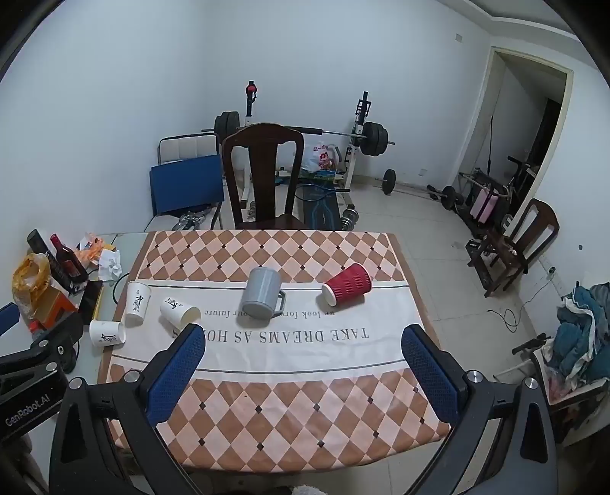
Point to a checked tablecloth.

column 305, row 400

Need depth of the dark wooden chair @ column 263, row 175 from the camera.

113.2 centimeters.

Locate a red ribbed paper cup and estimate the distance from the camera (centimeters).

column 347, row 285, 55.7 centimeters

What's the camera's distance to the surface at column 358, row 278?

56.4 centimeters.

